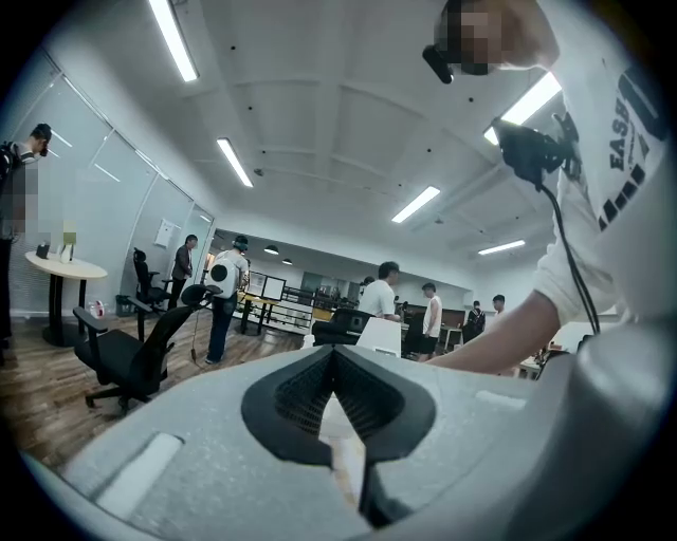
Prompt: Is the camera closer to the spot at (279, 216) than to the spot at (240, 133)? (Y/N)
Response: N

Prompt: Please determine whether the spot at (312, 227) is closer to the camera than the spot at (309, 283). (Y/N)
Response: Y

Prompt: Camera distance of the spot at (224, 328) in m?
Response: 1.59 m

